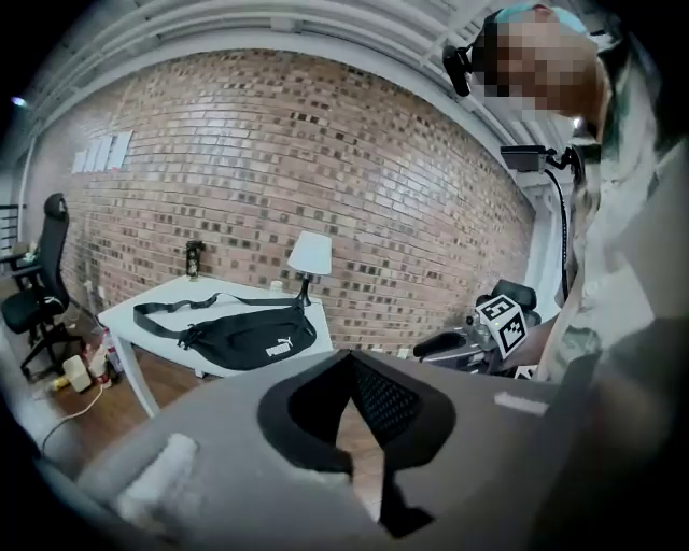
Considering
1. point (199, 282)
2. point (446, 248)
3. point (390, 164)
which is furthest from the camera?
point (446, 248)

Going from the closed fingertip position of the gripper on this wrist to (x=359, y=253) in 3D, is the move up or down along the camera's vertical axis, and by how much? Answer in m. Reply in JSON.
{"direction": "up", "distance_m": 0.163}

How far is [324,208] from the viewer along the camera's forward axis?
849 millimetres

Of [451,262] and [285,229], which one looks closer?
[285,229]

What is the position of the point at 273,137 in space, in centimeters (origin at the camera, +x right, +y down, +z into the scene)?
(-38.8, -74.2, 69.8)

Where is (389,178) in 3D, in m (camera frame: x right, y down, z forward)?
(0.270, -0.572, 0.889)

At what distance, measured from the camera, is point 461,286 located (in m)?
1.203

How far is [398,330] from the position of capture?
3.735 ft

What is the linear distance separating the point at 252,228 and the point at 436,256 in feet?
3.930

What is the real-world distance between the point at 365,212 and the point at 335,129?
52.9cm

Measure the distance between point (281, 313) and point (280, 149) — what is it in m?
0.844

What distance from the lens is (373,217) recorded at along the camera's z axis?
0.920 meters

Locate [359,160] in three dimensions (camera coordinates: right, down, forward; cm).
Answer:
(8.3, -64.3, 83.0)

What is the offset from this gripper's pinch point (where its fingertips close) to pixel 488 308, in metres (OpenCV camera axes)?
(0.260, 0.015, 0.132)

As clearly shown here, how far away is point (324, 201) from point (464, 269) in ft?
3.970

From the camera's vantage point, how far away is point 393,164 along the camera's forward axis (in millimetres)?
874

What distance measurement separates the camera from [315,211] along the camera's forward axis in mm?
843

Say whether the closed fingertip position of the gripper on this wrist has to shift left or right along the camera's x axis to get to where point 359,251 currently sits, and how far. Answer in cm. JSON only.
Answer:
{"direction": "right", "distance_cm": 7.6}

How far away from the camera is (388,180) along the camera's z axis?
2.920 ft

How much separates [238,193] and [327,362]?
0.971 metres

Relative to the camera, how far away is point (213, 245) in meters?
0.755

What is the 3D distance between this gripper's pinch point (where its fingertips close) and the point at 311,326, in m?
0.502

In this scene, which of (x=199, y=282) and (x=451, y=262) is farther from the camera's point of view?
(x=451, y=262)

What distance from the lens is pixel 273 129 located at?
685 mm

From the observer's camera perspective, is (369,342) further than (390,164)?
Yes

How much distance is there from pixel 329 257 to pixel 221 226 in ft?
2.061

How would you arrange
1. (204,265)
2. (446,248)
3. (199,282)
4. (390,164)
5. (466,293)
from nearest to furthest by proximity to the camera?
1. (199,282)
2. (204,265)
3. (390,164)
4. (446,248)
5. (466,293)
